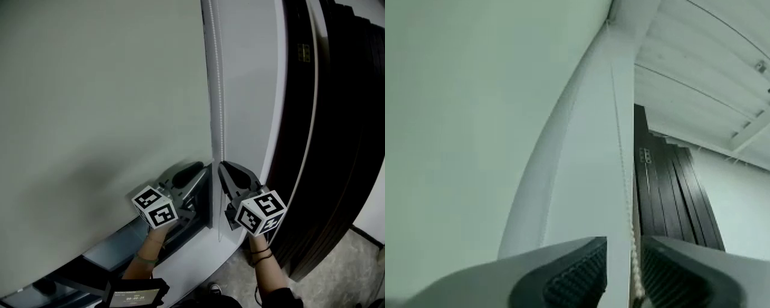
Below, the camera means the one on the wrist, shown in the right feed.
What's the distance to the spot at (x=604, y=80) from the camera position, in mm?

About 551mm

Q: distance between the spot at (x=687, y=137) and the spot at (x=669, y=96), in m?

About 0.614m

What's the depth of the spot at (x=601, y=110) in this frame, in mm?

About 464mm

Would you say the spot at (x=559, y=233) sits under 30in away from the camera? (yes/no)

Yes

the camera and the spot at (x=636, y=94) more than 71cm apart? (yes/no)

Yes

